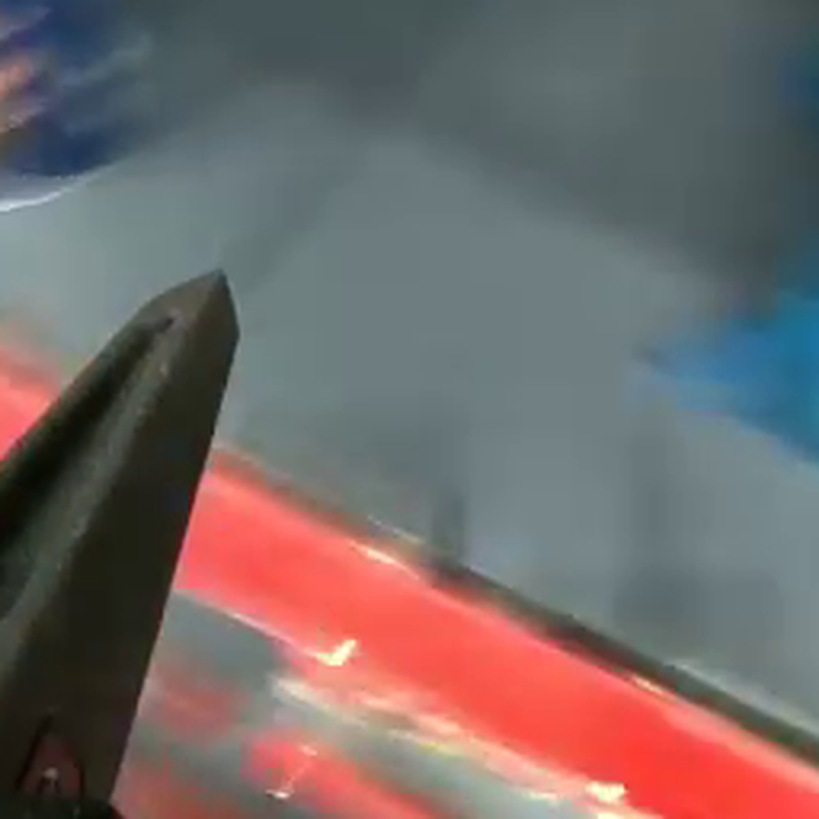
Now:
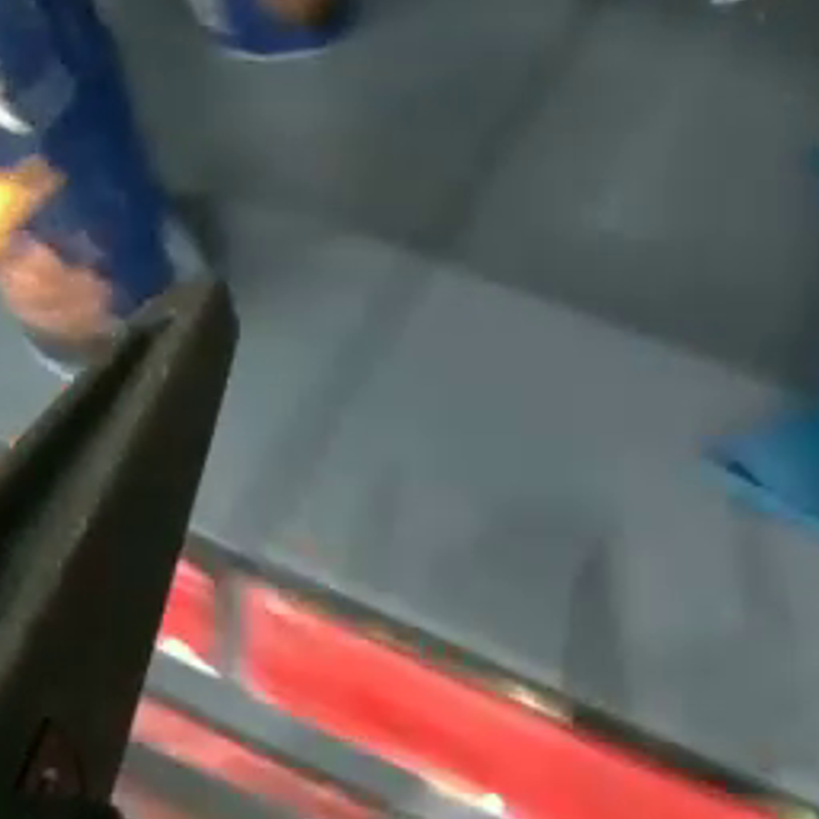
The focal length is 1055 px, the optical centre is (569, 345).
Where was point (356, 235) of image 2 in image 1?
[280, 88]
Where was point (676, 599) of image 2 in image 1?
[603, 493]
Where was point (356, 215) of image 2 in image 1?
[281, 67]
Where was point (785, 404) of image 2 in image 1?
[723, 308]
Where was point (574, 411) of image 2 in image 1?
[506, 294]
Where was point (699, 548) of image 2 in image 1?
[628, 444]
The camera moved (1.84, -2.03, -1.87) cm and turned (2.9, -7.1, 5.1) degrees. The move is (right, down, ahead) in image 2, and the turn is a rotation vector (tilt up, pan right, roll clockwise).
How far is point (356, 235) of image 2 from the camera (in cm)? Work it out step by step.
In image 1: (280, 88)
Lens distortion: small
Corrected for the turn = (280, 88) rotated by (-2.9, 7.1, -5.1) degrees = (400, 170)
Shift in y = 170 − 235 = -65 px
Pixels from centre = 170 − 345 = -175 px
Depth = (focal length × move down − pixels from centre × move ahead) ÷ shift = (1055 × (-2.03) − (-175) × (-1.87)) ÷ (-65) = (-2141.65 − 327.25) ÷ (-65) = -2468.9 ÷ (-65) = 38.0 cm
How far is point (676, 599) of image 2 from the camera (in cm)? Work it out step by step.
In image 1: (603, 493)
Lens distortion: small
Corrected for the turn = (603, 493) rotated by (-2.9, 7.1, -5.1) degrees = (752, 541)
Shift in x = 752 − 676 = 76 px
Pixels from centre = 752 − 569 = 183 px
Depth = (focal length × move right − pixels from centre × move ahead) ÷ shift = (1055 × 1.84 − 183 × (-1.87)) ÷ 76 = (1941.2 − (-342.21)) ÷ 76 = 2283.41 ÷ 76 = 30.0 cm
